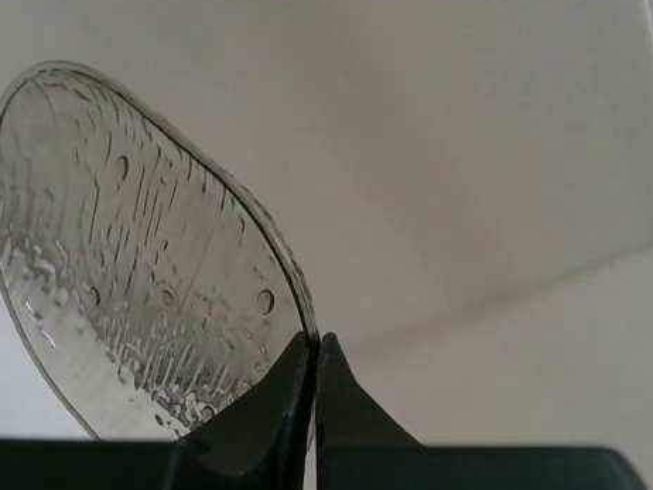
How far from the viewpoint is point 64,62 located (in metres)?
0.406

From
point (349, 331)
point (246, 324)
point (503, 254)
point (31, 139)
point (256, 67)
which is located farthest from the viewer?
point (349, 331)

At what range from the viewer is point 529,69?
403mm

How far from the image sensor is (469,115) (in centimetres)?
43.1

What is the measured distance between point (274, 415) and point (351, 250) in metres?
0.457

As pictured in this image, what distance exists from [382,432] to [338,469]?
0.049 m

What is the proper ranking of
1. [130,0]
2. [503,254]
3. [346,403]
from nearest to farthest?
[346,403], [130,0], [503,254]

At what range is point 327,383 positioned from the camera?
10.2 cm

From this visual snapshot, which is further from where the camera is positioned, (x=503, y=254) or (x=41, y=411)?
(x=503, y=254)

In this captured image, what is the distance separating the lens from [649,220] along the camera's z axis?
50.6 cm

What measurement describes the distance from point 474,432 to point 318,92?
1.144 ft

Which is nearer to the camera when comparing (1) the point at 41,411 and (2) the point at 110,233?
(2) the point at 110,233

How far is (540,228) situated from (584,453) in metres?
0.516

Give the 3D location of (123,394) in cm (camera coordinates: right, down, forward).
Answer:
(-7.1, 5.2, 19.1)

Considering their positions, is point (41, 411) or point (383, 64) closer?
point (383, 64)

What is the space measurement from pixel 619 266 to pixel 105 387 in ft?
1.673

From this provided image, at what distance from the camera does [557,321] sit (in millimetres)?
548

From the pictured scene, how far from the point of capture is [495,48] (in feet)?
1.288

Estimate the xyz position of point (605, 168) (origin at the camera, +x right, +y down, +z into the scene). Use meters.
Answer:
(0.235, -0.064, 0.463)

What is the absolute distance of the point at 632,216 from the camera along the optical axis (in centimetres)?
50.2

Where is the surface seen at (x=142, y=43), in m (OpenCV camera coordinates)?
(-0.129, -0.141, 0.398)

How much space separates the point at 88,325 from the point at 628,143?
0.429 metres

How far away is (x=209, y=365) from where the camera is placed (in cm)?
17.2
